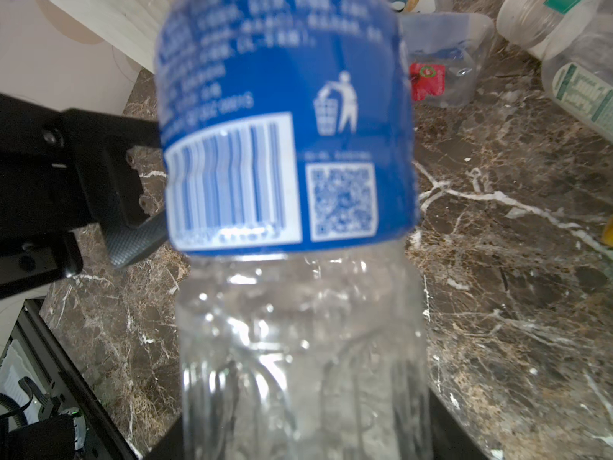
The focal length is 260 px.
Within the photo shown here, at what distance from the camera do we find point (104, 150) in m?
0.12

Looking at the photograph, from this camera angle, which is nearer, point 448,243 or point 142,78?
point 448,243

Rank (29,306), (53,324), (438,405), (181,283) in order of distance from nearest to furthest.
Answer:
(438,405), (181,283), (53,324), (29,306)

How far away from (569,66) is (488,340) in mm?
184

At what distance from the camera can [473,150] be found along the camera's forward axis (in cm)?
21.5

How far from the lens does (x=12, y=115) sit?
100 millimetres

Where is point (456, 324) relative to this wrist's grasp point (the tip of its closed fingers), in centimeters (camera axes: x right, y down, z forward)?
(11.5, 2.0, 10.3)

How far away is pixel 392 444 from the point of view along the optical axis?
0.166 ft

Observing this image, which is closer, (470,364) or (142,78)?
(470,364)

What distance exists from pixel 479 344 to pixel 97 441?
463 mm

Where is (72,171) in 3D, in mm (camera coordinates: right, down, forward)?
(-106, -25, 121)

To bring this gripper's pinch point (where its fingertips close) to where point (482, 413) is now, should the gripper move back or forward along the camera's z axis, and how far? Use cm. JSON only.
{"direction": "forward", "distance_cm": 8.5}

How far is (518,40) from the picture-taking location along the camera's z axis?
7.82 inches

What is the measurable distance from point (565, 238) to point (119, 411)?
51.1 cm

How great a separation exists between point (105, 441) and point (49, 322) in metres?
0.26

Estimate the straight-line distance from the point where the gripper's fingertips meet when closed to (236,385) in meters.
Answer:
0.05

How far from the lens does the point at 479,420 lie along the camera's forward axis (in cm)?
18.0

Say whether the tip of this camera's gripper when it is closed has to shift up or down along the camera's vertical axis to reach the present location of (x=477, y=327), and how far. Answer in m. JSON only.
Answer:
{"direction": "down", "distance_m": 0.020}

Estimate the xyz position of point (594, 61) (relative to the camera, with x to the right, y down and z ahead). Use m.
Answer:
(0.178, -0.097, 0.150)

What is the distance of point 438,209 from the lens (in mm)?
219

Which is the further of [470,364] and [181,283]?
[181,283]

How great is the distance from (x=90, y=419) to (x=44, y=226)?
390mm

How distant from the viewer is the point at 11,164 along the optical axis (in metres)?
0.10

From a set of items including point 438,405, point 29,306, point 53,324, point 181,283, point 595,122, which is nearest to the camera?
point 438,405

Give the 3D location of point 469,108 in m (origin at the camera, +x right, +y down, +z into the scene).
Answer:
(0.146, -0.102, 0.224)

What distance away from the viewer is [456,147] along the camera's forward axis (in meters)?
0.22

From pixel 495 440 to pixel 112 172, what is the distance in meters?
0.28
